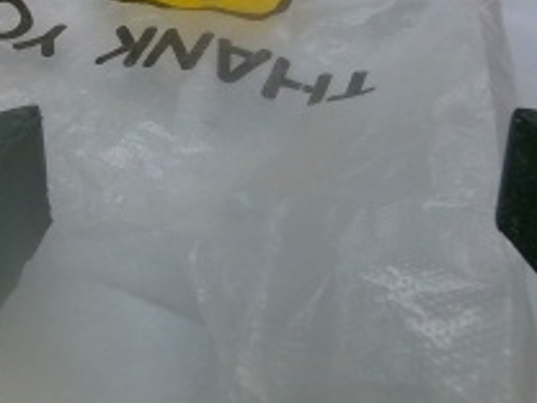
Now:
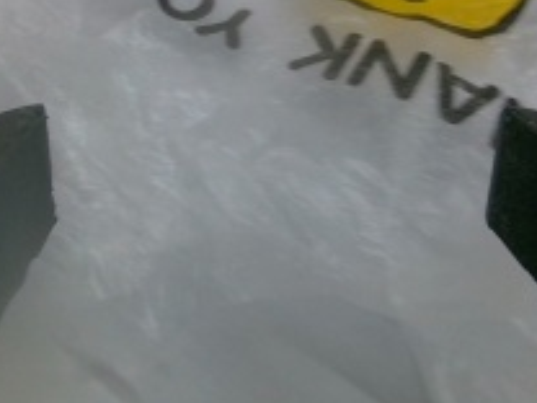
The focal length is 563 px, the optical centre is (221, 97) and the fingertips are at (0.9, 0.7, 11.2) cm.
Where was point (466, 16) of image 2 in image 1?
[252, 4]
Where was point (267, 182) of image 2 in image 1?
[67, 151]
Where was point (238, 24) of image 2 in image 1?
[54, 37]
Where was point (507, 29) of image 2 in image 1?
[285, 9]
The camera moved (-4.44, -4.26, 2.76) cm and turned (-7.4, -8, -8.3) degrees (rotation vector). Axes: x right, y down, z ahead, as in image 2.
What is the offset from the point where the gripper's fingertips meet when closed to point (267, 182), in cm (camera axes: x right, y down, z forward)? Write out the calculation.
Match in image 1: (67, 151)
Lens distortion: small
Corrected for the turn = (67, 151) rotated by (7.4, 8, 8.3) degrees = (148, 61)
Shift in y = 61 − 182 = -121 px
Pixels from centre = 61 − 97 = -36 px
Depth = (focal length × move down − pixels from centre × move ahead) / shift = (563 × (-4.26) − (-36) × 2.76) / (-121) = (-2398.38 − (-99.36)) / (-121) = -2299.02 / (-121) = 19.0 cm
Right of the camera = (x − centre x) × depth / focal length = (267 − 221) × 19.0 / 563 = 1.6 cm
Down from the camera = (y − centre y) × depth / focal length = (182 − 97) × 19.0 / 563 = 2.9 cm
From the fingertips = (right, down, depth) − fingertips = (1.6, 2.9, 19.0) − (0.9, 0.7, 11.2) = (0.7, 2.2, 7.8) cm
Would closing now pinch that exact spot? no
